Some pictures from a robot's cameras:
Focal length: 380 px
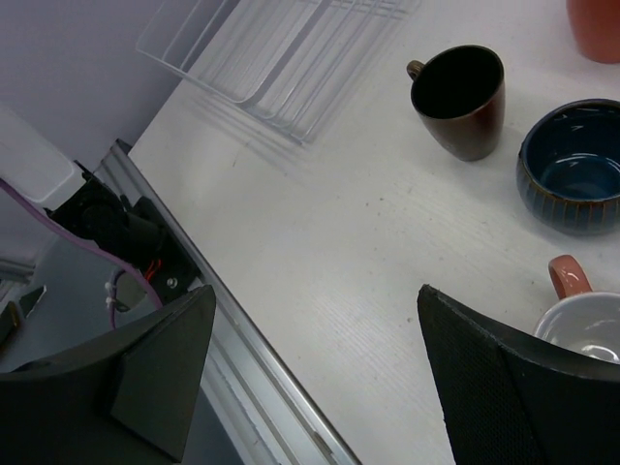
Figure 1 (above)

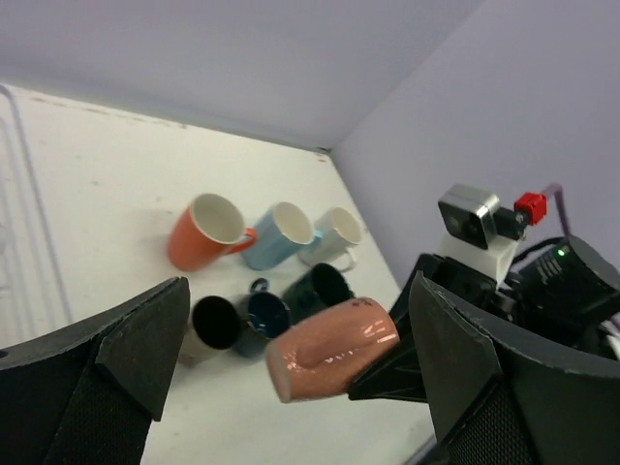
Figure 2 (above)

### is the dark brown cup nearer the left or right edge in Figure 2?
left

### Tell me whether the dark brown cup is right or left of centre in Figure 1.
right

